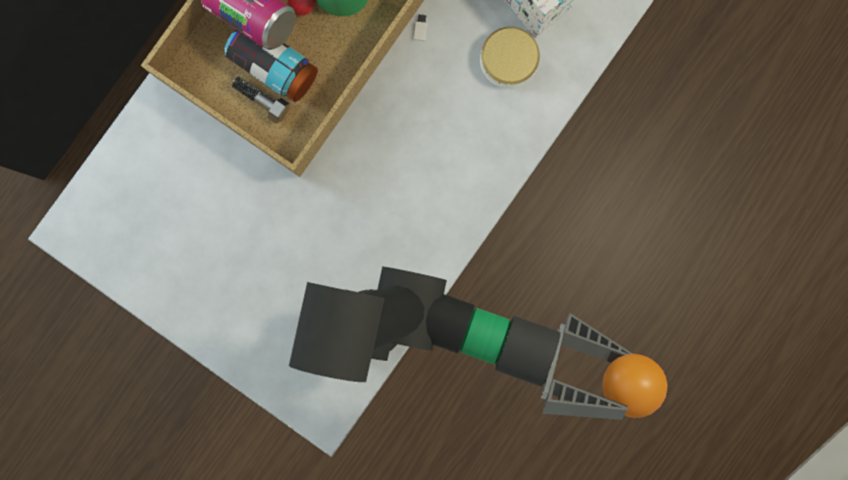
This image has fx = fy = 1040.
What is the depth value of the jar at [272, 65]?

1.46 metres

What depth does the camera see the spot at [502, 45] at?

1.49 metres

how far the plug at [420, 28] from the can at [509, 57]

0.14 metres

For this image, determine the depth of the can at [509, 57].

1.49 metres

